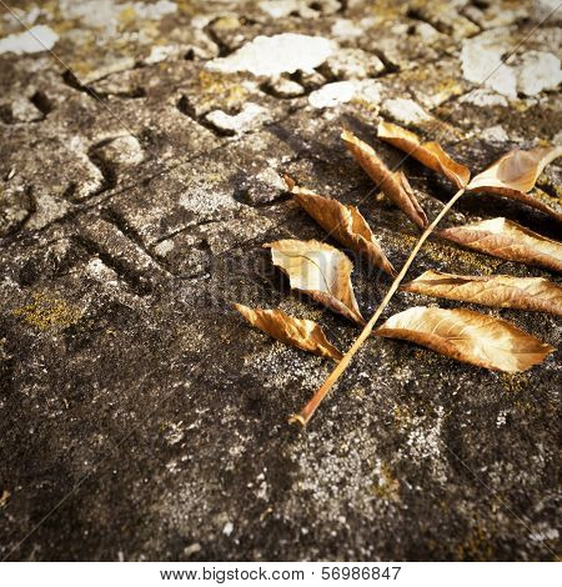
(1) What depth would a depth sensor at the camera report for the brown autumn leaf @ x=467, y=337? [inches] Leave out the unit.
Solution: 11.9
